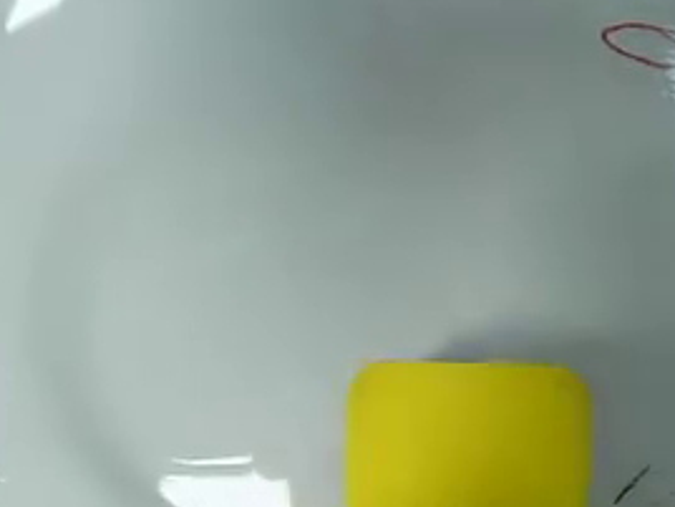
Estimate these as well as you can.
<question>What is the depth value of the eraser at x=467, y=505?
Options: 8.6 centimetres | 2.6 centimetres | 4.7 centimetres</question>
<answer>8.6 centimetres</answer>
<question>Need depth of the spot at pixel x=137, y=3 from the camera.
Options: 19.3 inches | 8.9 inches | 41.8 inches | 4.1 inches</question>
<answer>8.9 inches</answer>
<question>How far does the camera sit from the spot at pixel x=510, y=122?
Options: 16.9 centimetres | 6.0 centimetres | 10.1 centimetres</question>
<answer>16.9 centimetres</answer>
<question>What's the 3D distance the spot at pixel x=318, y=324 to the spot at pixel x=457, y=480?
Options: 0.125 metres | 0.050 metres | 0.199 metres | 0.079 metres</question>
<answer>0.079 metres</answer>
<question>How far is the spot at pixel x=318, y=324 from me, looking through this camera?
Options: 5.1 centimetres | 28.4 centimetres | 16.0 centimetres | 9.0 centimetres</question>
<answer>16.0 centimetres</answer>
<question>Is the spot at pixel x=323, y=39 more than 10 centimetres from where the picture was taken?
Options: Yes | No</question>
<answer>Yes</answer>
